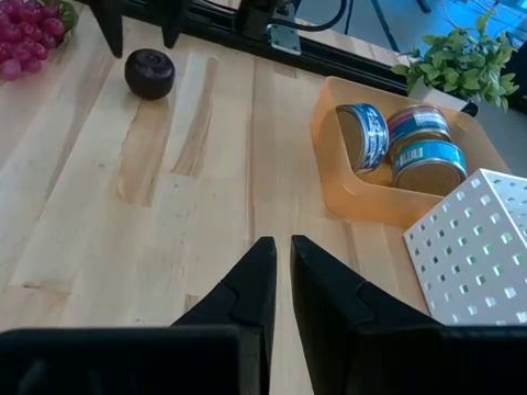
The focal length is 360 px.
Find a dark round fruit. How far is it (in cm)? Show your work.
Location: (149, 69)
Opposite edges: (150, 49), (150, 99)
Apparent span = 99 - 49 = 50 px
Real span: about 5.5 cm
Depth = focal length * real span / apparent span = 360 * 5.5 / 50 = 39.6 cm
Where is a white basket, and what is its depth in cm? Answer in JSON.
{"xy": [507, 245], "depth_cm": 29.6}
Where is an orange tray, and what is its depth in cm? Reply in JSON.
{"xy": [361, 196], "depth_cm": 37.7}
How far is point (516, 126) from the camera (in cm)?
282.5
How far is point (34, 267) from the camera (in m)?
0.274
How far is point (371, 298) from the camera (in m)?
0.067
